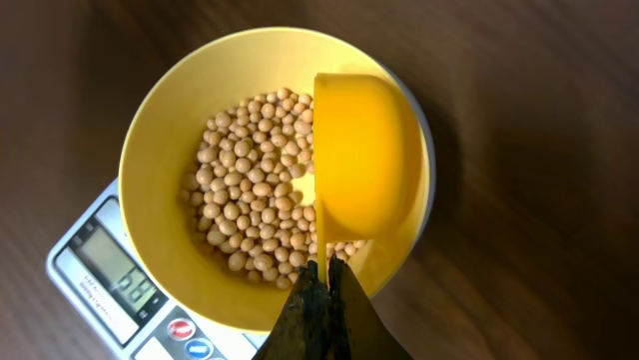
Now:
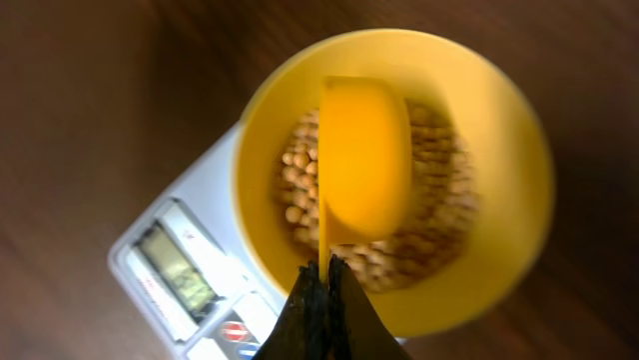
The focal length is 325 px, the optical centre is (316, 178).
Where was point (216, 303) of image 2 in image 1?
[160, 302]
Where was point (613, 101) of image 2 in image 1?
[541, 85]
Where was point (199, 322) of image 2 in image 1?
[144, 323]
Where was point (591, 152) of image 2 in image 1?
[523, 134]
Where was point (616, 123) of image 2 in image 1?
[544, 106]
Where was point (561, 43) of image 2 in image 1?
[495, 30]
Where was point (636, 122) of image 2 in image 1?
[561, 105]
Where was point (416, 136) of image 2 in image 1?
hidden
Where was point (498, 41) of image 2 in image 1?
[437, 29]
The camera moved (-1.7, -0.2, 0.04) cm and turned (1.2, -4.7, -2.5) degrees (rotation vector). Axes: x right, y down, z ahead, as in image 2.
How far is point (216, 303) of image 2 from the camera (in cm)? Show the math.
In image 1: (160, 302)
Lens distortion: small
Corrected for the turn = (160, 302) rotated by (-1.2, 4.7, 2.5) degrees = (185, 299)
Parallax in x = 185 - 216 = -31 px
Pixels from centre = 185 - 316 = -131 px
Depth = (focal length × move right - pixels from centre × move ahead) / parallax = (325 × (-1.7) - (-131) × 0.04) / (-31) = (-552.5 - (-5.24)) / (-31) = -547.26 / (-31) = 17.7 cm
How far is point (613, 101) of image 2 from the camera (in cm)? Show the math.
In image 1: (541, 85)
Lens distortion: small
Corrected for the turn = (541, 85) rotated by (-1.2, 4.7, 2.5) degrees = (585, 98)
Parallax in x = 585 - 613 = -28 px
Pixels from centre = 585 - 316 = 269 px
Depth = (focal length × move right - pixels from centre × move ahead) / parallax = (325 × (-1.7) - 269 × 0.04) / (-28) = (-552.5 - 10.76) / (-28) = -563.26 / (-28) = 20.1 cm
